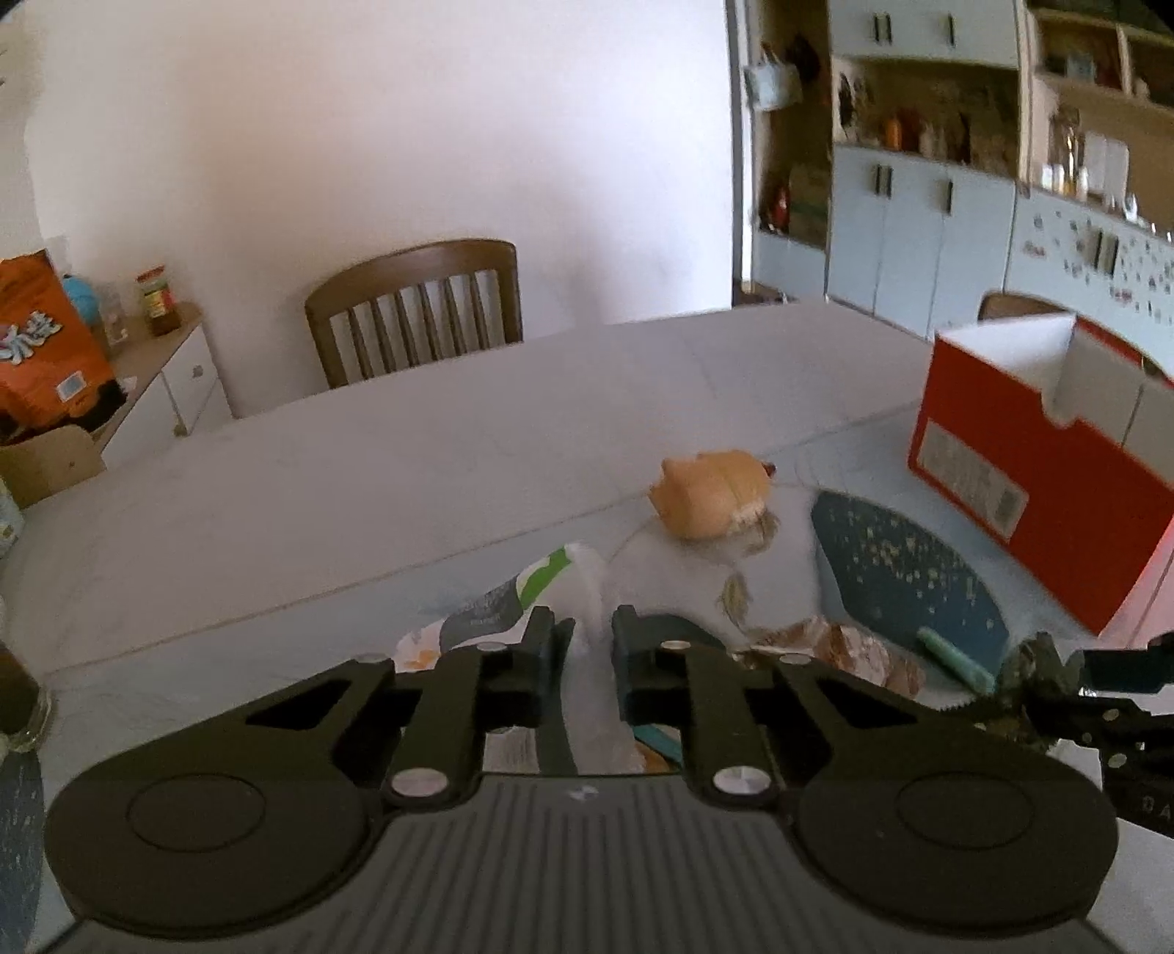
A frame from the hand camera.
The physical width of the orange plush toy at (711, 494) comes out to 48 mm.
A ruler laid along the orange plush toy at (711, 494) would read about 72 mm.
The orange plush toy at (711, 494) and the dark blue speckled placemat at (902, 581) are 130 mm apart.
